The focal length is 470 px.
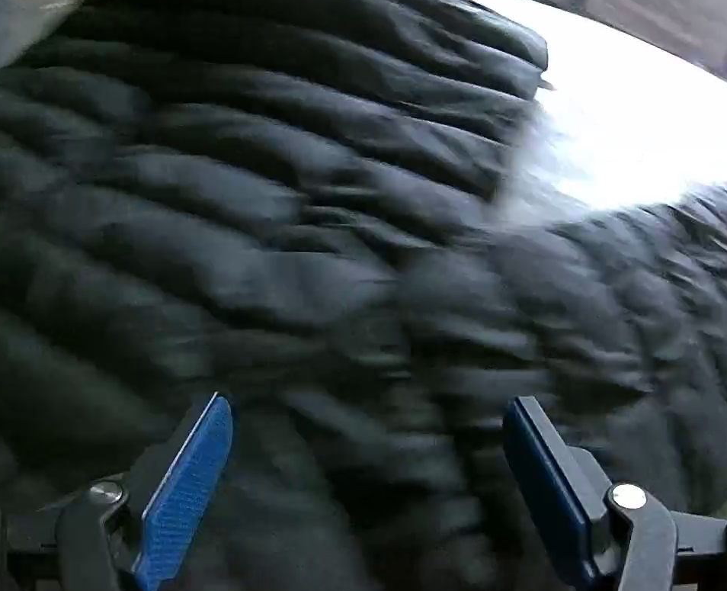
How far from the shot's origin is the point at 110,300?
6.18 inches

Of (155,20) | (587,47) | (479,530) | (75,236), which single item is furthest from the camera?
(587,47)

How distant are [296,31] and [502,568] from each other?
28.4 centimetres

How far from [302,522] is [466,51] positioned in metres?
0.266

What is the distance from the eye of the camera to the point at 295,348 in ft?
0.497

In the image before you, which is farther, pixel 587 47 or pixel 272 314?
pixel 587 47

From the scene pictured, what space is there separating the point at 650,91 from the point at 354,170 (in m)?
0.316

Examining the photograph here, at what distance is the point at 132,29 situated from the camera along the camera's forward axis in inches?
10.36

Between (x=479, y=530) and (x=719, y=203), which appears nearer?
(x=479, y=530)

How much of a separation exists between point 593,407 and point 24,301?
0.718 ft

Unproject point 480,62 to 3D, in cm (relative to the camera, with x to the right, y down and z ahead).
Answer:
(7.2, -14.1, 25.5)

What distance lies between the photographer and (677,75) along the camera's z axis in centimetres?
36.4

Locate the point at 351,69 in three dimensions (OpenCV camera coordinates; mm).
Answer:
(-7, -126, 243)

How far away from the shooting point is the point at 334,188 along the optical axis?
0.666ft

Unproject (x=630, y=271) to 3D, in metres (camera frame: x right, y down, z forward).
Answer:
(0.112, -0.009, 0.175)

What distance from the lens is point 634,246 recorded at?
185mm

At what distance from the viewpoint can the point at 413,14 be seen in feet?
0.856

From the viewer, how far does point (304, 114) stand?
22.6 centimetres

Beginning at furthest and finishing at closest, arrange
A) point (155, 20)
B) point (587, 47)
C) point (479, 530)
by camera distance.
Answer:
point (587, 47), point (155, 20), point (479, 530)

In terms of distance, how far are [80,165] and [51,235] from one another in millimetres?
52

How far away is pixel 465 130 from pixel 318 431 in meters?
0.178

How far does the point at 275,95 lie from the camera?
231mm

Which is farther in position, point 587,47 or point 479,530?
point 587,47
